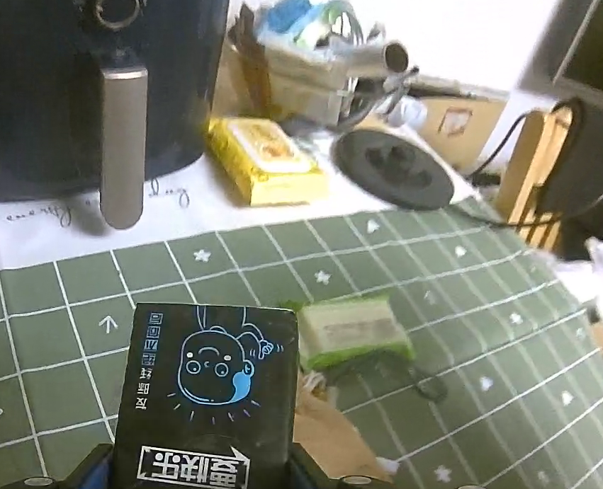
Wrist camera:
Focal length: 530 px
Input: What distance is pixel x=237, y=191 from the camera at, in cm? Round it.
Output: Close to 52 cm.
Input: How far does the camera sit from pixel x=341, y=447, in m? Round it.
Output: Roughly 0.32 m from the viewpoint.
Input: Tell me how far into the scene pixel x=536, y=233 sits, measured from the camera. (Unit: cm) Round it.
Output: About 79 cm from the camera.
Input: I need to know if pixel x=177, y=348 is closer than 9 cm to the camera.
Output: no
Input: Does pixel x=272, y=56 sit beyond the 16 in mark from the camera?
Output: yes
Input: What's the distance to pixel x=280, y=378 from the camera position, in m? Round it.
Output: Approximately 0.14 m.
